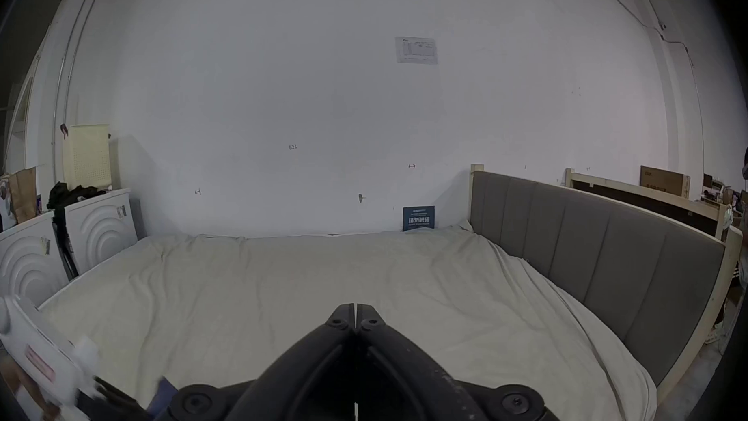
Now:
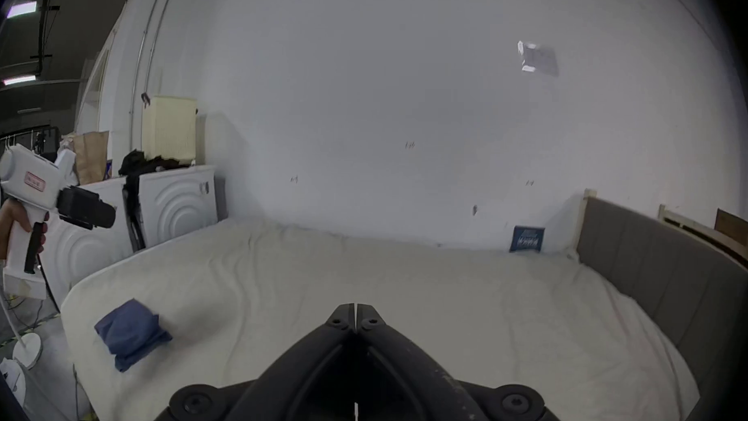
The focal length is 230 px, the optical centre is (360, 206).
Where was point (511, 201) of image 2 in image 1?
[394, 185]
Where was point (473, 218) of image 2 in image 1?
[360, 205]
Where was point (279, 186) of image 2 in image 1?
[186, 200]
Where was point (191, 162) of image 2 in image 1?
[108, 188]
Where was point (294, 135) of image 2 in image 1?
[193, 150]
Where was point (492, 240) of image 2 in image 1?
[382, 223]
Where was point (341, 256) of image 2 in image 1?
[238, 256]
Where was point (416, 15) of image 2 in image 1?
[298, 23]
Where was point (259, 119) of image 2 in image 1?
[163, 138]
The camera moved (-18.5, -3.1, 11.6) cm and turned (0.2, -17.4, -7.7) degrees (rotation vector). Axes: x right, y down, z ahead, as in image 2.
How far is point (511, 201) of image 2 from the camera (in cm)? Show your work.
Same point in image 1: (394, 185)
Lens distortion: too large to triangulate
Estimated depth ≈ 94.7 cm
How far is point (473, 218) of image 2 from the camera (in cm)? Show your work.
Same point in image 1: (360, 205)
Lens distortion: too large to triangulate
Estimated depth ≈ 102.1 cm
